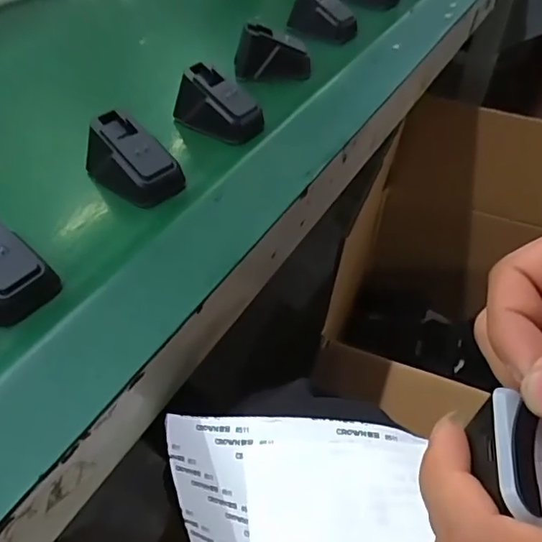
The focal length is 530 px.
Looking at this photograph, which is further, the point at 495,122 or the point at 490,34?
the point at 490,34

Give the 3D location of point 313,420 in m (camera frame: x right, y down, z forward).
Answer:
(0.021, 0.073, 0.258)

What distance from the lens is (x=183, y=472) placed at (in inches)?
11.32

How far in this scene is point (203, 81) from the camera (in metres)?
0.413

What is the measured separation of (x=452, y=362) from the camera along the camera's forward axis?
100.0 centimetres

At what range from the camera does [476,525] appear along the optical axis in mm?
134

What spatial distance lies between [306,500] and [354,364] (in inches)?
17.88

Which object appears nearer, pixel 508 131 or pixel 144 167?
pixel 144 167

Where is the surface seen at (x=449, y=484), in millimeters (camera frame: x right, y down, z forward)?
(49, 59, 146)

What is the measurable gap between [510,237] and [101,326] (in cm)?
78.4

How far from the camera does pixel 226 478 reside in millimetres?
263

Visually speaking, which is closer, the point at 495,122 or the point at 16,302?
the point at 16,302

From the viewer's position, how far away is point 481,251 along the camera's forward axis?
2.989 ft

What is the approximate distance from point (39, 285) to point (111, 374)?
2.73 inches

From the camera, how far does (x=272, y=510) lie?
0.235 meters

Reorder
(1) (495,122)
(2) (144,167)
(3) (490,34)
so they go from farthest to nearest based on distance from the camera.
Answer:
(3) (490,34), (1) (495,122), (2) (144,167)

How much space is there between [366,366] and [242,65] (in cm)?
39.4

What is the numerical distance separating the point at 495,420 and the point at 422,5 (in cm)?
58.8

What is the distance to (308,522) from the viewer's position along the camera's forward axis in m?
0.233

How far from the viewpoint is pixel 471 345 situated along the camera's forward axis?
985mm

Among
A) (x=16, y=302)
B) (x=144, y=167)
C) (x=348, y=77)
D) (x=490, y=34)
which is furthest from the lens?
(x=490, y=34)

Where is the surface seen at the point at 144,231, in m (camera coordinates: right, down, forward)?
(-0.086, -0.027, 0.362)

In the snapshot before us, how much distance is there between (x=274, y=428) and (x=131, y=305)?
4.30 inches
